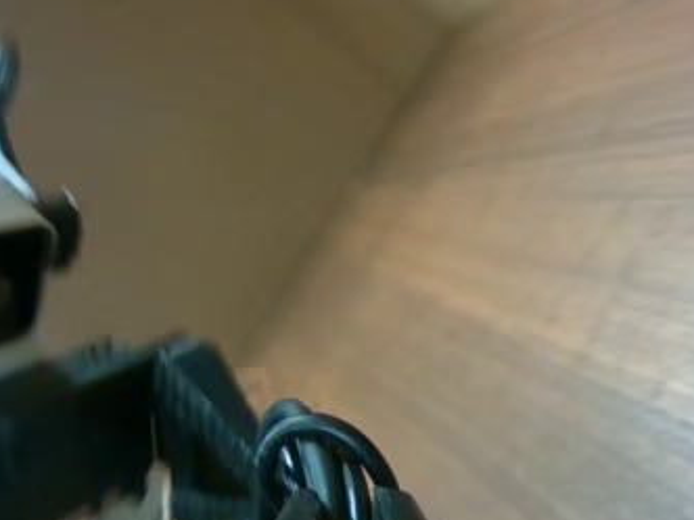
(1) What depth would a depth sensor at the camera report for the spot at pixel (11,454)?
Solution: 18.5 centimeters.
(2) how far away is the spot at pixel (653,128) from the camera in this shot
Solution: Its depth is about 41.9 centimeters.
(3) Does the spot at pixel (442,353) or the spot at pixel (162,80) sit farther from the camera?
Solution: That's the spot at pixel (162,80).
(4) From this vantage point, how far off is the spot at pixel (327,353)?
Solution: It's 69.1 centimeters away.
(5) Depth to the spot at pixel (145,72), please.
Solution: 90.4 centimeters, roughly.
